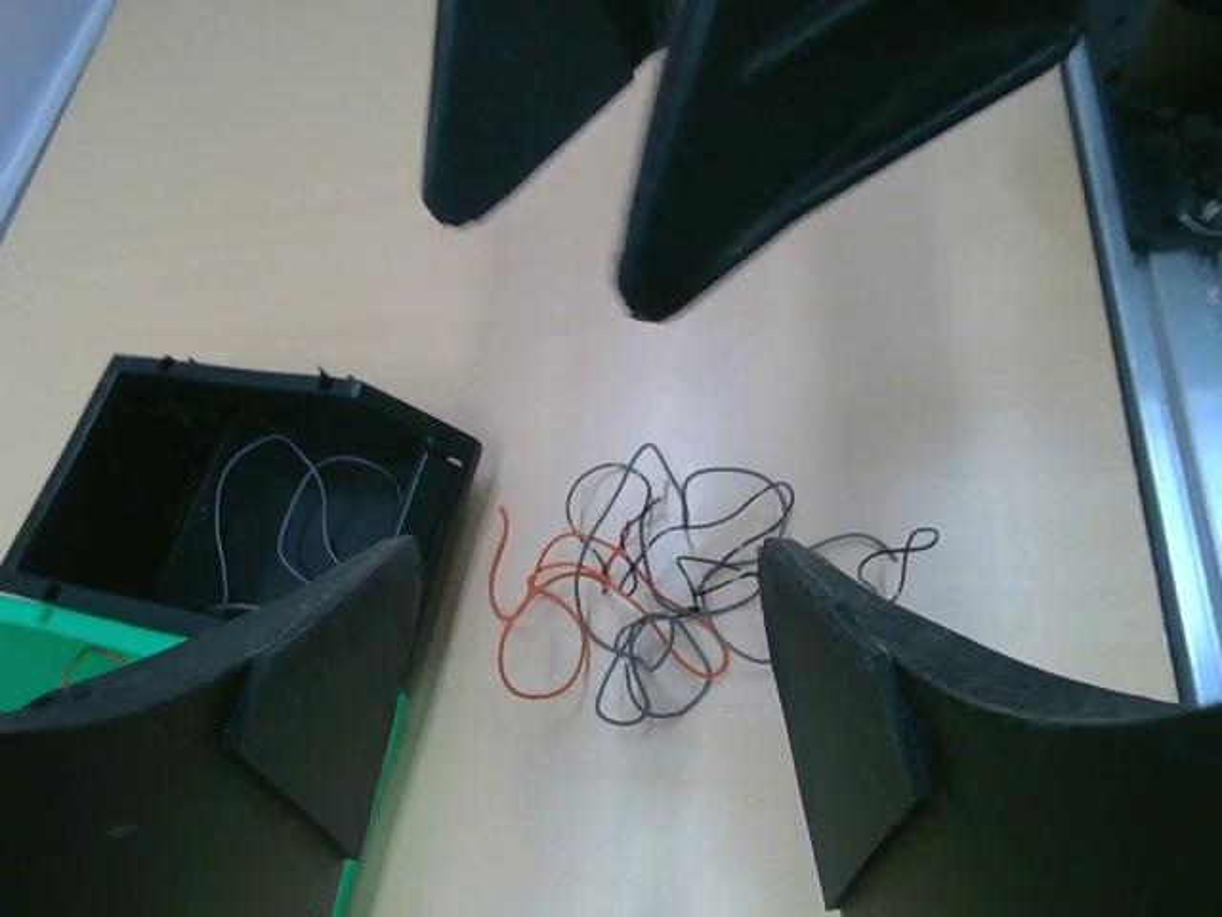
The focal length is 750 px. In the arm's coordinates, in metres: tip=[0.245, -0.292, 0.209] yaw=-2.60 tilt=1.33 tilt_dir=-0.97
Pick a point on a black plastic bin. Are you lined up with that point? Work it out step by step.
Black plastic bin: at (125, 526)
Going straight down, the gripper lands at: (702, 693)
Gap right in the image ≈ -0.274 m
Gap up in the image ≈ 0.081 m
Image right, in the arm's axes = (cos(yaw), sin(yaw)) = (cos(-2.60), sin(-2.60)) = (-0.857, -0.516)
Image up, in the arm's axes = (-sin(yaw), cos(yaw)) = (0.516, -0.857)
Move = gap right × image right + gap up × image up = -0.274 × (-0.857, -0.516) + 0.081 × (0.516, -0.857) = (0.277, 0.072) m
Goal = tip + move = (0.245, -0.292) + (0.277, 0.072) = (0.522, -0.220) m
Distance to move = √(0.277² + 0.072²) = 0.286 m
Lined up (within 0.02 m)? 0.286 ≥ 0.02, so no
